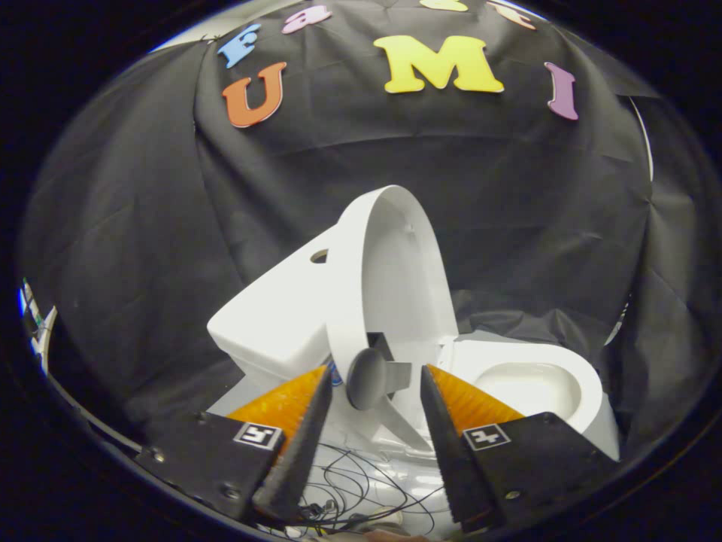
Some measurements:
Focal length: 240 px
So how far away from us is the open bowl located at (532, 388) in this picture in meters? 0.42 meters
Please estimate how far the open bowl located at (532, 388) lies from point (551, 225). (in meters) 0.74 meters
Which of point (310, 388) and point (512, 345) is the camera farther from? Point (512, 345)
How far away does point (395, 127) sit from the point where this was shot in meters? 0.69 meters
depth of point (272, 205)
(in meters) 0.96 meters
